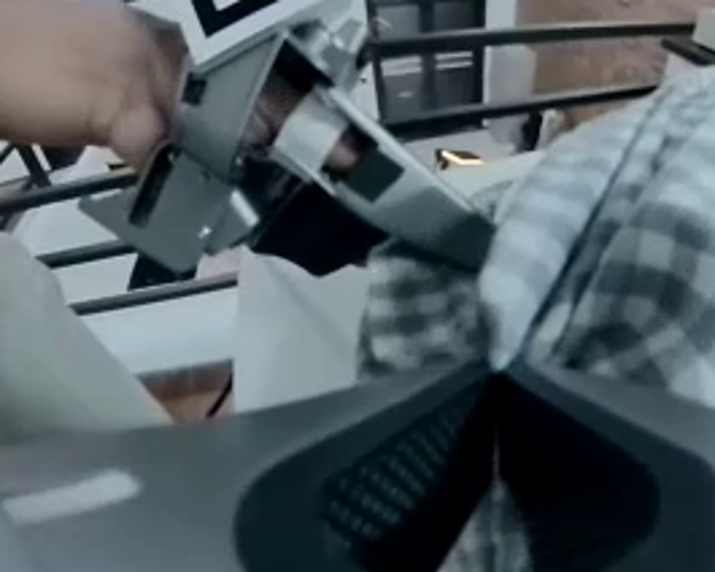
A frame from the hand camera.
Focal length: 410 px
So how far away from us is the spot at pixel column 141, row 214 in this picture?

~17.6 cm.

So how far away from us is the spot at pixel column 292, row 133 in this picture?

~15.0 cm.

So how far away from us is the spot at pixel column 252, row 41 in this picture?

~12.3 cm.

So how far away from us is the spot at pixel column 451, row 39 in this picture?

~67.2 cm.

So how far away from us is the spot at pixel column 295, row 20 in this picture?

~12.5 cm.

